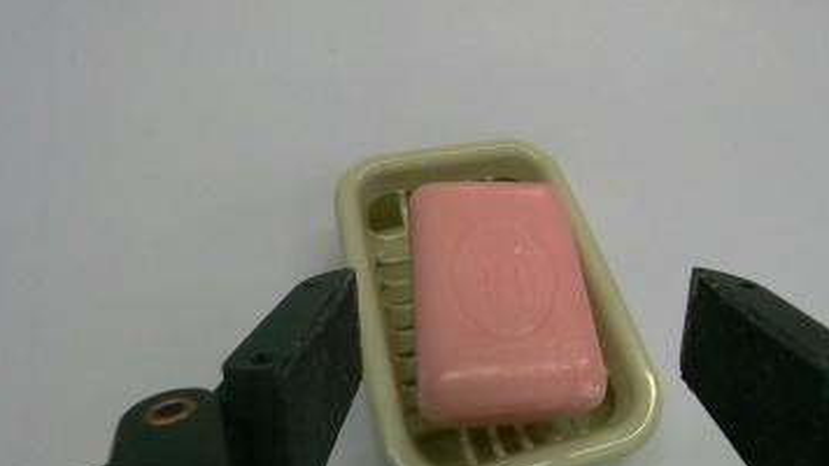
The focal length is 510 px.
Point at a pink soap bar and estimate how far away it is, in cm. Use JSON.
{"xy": [504, 301], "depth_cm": 14.3}
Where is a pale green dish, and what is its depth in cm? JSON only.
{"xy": [625, 406], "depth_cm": 15.2}
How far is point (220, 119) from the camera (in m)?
0.23
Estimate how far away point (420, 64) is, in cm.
26.0
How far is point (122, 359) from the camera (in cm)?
17.2
